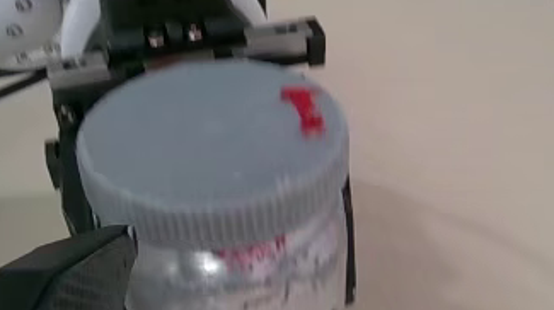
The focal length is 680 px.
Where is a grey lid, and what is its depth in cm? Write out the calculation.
Pixel: (198, 155)
Edges: (79, 155), (346, 155)
Size in pixels = 346 - 79 = 267 px
Physical size ≈ 4.4 cm
Depth = focal length · physical size / size in pixels = 680 · 4.4 / 267 = 11.2 cm
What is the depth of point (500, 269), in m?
0.326
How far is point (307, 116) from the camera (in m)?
0.117
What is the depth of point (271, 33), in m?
0.174
